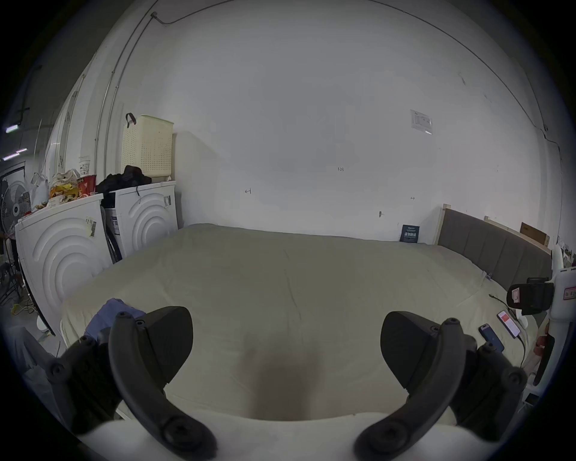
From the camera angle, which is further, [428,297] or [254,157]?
[254,157]

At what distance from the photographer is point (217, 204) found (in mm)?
1250

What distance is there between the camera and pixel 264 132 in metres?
1.061

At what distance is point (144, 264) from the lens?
579 millimetres

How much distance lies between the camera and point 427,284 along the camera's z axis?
1.827ft

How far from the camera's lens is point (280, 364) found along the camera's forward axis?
0.291m

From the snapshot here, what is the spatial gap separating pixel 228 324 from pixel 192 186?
4.013 feet

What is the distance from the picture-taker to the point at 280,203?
3.925 feet

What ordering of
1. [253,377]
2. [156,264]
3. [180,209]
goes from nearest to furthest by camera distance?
1. [253,377]
2. [156,264]
3. [180,209]

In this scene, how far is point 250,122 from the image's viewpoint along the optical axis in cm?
104.8

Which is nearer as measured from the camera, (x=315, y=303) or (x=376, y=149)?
(x=315, y=303)

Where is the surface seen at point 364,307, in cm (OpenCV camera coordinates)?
(24.0, 24.0, 46.8)

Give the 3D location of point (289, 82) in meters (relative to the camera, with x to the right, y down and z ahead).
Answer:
(0.012, -1.081, 0.922)

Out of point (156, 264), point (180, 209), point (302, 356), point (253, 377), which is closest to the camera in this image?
point (253, 377)

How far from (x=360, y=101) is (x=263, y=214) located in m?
1.108

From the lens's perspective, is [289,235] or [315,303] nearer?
[315,303]

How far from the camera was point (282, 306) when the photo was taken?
18.50 inches

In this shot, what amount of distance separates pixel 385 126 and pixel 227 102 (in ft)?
3.927

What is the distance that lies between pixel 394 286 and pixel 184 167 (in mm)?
1619

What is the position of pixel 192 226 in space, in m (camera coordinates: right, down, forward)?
(-0.716, -0.039, 1.150)

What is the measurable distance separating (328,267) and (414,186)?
0.992m

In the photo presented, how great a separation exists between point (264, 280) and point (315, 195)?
0.754 meters

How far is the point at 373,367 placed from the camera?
0.879 feet
